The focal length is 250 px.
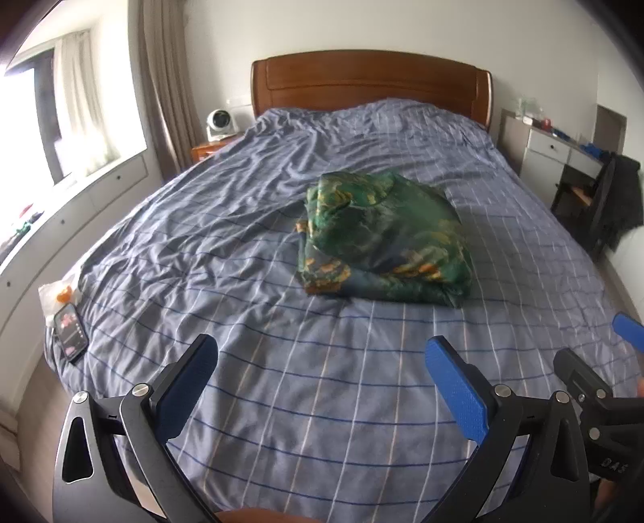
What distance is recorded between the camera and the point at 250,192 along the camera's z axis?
0.71 m

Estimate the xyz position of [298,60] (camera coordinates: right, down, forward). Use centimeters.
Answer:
(-17.0, -153.7, 139.3)

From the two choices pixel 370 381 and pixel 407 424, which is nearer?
pixel 407 424

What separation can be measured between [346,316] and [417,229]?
162 millimetres

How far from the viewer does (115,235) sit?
0.61m

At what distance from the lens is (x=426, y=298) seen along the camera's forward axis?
357 millimetres

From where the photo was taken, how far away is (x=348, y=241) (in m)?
0.33

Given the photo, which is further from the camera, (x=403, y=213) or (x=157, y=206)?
(x=157, y=206)

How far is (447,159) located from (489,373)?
100.2 centimetres

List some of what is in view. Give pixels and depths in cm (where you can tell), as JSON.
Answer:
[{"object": "small fan", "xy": [219, 125], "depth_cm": 178.9}, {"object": "phone", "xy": [71, 332]}, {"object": "wooden headboard", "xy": [370, 85], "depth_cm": 141.4}, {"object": "bed", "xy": [282, 402], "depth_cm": 27.0}, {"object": "plastic bag", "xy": [60, 296]}]

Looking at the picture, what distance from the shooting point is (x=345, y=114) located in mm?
1415

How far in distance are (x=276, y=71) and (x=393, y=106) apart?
0.97 m

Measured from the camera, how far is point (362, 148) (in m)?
1.06

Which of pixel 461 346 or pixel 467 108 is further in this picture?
pixel 467 108

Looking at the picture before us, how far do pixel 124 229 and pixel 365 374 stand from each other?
32.50 inches

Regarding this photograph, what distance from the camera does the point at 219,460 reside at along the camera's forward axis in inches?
8.25

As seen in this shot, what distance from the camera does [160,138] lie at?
1694mm

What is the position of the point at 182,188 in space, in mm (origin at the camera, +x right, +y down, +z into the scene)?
(-499, -279, 766)
